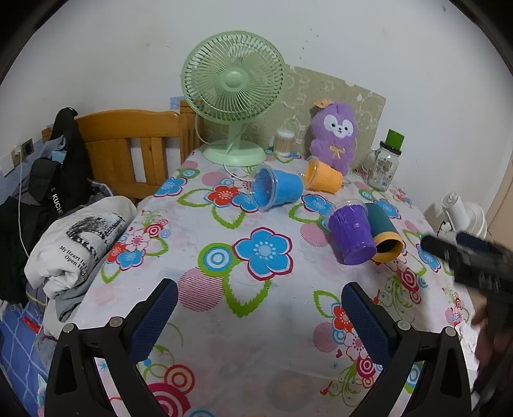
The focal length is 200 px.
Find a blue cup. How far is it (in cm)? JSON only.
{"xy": [273, 187], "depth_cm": 30.9}
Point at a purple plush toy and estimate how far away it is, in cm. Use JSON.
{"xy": [333, 125], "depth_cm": 47.2}
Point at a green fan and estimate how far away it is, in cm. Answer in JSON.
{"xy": [234, 74], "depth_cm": 29.4}
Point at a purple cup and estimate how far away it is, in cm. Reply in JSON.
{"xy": [346, 220], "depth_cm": 27.9}
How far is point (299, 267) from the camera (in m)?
0.262
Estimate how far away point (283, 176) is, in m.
0.328
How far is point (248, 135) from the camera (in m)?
0.585
